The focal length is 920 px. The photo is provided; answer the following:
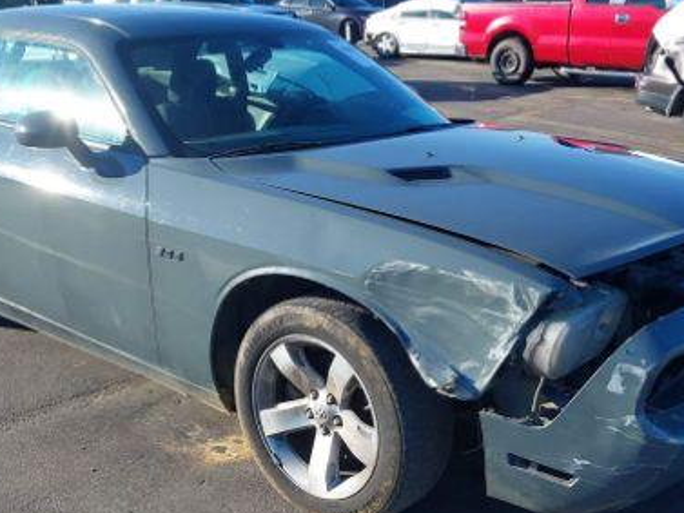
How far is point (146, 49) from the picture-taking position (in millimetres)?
3824

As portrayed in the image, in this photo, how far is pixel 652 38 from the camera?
34.2 feet

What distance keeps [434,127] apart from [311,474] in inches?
70.0

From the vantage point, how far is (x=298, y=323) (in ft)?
9.65

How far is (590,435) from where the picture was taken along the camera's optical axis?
99.3 inches

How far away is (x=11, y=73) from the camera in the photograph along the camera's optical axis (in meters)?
4.20

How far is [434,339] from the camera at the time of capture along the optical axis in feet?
8.70

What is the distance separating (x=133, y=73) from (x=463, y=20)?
1320 centimetres

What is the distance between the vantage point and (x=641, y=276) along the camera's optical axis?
9.05 feet

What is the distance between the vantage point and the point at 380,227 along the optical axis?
111 inches

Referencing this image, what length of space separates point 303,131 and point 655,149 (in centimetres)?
703

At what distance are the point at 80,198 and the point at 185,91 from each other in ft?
2.02

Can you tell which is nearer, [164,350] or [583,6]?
[164,350]

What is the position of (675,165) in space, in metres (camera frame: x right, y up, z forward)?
(1.28, 0.35, 3.66)

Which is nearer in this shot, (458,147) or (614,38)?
(458,147)

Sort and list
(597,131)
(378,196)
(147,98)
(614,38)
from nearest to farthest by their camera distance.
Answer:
(378,196)
(147,98)
(597,131)
(614,38)

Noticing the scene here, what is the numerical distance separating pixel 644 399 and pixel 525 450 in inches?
14.0

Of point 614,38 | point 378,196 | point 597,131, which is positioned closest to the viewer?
point 378,196

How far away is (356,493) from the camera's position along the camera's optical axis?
9.76 ft

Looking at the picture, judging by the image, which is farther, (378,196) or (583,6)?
(583,6)

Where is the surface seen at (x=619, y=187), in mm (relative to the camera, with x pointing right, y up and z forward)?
(942, 232, 3220)

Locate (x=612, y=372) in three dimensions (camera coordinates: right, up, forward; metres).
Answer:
(0.72, -0.31, 2.49)

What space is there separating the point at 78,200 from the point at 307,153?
0.92 meters
